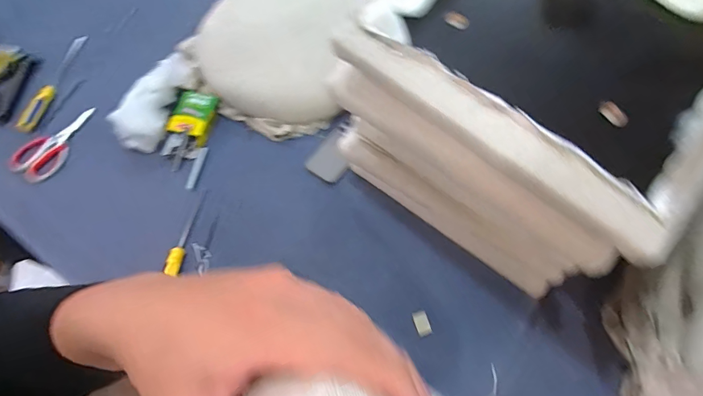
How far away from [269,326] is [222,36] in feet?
3.05

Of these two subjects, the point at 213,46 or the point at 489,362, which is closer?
the point at 489,362

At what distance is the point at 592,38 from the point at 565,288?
0.48 meters

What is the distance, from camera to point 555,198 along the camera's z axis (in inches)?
16.05

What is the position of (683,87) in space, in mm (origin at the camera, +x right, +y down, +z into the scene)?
(366, -121, 418)

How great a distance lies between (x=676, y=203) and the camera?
0.40 meters

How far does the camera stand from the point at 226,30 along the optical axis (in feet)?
3.10

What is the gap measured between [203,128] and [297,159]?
0.22 m

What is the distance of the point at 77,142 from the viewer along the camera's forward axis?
0.86 m

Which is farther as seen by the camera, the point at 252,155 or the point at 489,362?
the point at 252,155

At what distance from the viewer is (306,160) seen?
82.6 cm

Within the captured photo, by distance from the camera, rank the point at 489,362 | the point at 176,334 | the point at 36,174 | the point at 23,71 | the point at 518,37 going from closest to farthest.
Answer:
the point at 176,334, the point at 518,37, the point at 489,362, the point at 36,174, the point at 23,71

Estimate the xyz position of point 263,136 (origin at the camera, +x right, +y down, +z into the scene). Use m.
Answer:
(-0.200, -0.140, 0.863)

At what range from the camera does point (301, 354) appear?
0.585ft

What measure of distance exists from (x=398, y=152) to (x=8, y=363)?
554mm

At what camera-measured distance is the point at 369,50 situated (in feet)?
1.57

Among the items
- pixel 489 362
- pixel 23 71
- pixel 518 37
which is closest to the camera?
pixel 518 37

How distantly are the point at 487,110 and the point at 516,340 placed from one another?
1.458 feet

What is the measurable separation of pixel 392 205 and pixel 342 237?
0.421ft

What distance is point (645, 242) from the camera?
380 mm

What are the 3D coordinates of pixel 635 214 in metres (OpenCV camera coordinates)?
(0.289, 0.017, 0.387)

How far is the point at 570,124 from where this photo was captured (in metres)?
0.47

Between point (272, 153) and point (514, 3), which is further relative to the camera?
point (272, 153)
